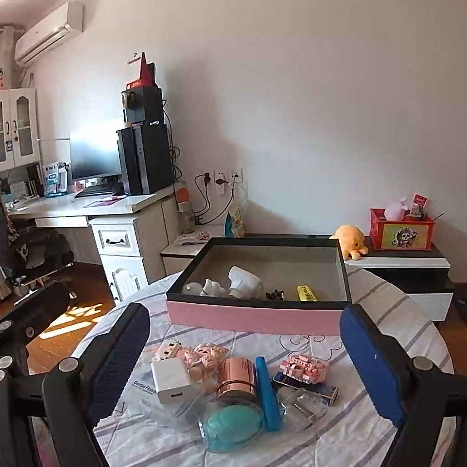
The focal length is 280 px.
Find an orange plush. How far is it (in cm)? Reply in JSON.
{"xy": [351, 241], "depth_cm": 125.3}
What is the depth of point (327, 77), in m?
1.285
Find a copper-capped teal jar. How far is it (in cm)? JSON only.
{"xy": [235, 411], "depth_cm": 24.3}
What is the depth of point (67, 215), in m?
1.324
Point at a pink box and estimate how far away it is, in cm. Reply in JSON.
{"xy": [253, 318], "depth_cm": 39.5}
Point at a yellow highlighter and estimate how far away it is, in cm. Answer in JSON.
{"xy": [306, 293], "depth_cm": 46.1}
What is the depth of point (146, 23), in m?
1.388
